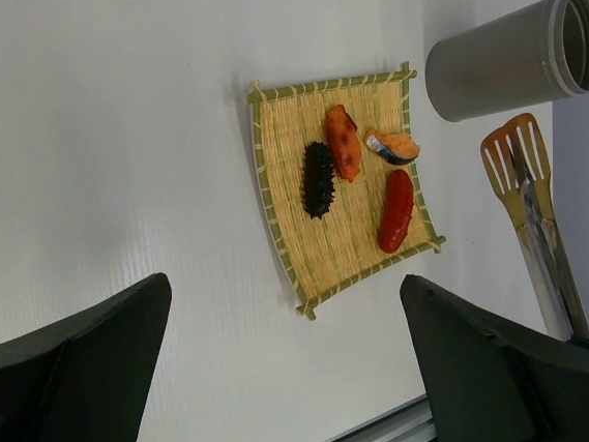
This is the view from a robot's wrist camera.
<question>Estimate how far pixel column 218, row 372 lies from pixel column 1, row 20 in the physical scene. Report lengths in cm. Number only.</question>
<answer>31.1</answer>
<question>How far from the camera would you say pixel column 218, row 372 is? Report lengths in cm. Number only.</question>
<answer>35.9</answer>
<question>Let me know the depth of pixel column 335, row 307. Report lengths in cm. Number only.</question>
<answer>43.3</answer>
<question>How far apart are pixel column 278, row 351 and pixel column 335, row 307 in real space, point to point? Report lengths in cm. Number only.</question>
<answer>7.9</answer>
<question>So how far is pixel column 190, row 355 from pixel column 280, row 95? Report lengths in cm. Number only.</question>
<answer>24.5</answer>
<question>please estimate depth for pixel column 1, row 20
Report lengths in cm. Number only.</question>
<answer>26.9</answer>
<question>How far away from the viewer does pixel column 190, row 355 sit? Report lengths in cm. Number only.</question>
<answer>34.5</answer>
